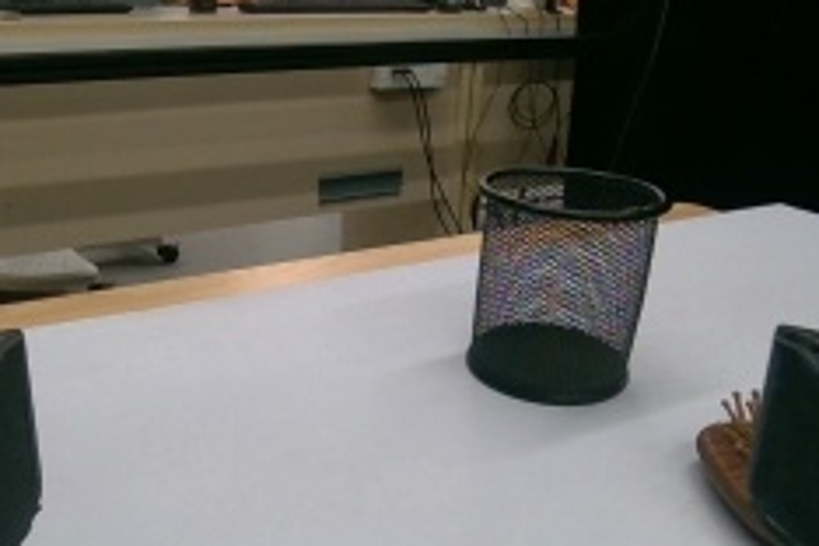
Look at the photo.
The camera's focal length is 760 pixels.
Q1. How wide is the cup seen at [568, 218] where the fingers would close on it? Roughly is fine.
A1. 0.08m

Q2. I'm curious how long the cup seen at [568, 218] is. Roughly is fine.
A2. 0.13m

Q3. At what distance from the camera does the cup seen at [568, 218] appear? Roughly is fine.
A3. 0.33m

